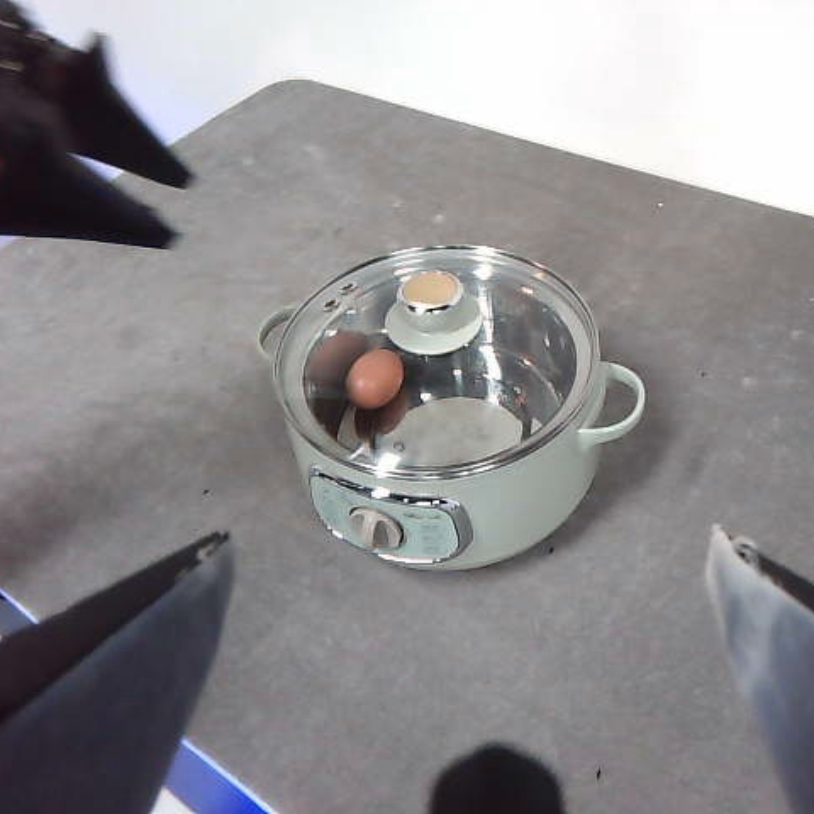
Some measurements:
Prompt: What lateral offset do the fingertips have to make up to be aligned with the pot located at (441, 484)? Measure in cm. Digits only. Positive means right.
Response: -2.8

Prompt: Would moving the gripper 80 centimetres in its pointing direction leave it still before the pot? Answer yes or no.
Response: No

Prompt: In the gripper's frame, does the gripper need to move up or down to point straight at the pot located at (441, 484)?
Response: down

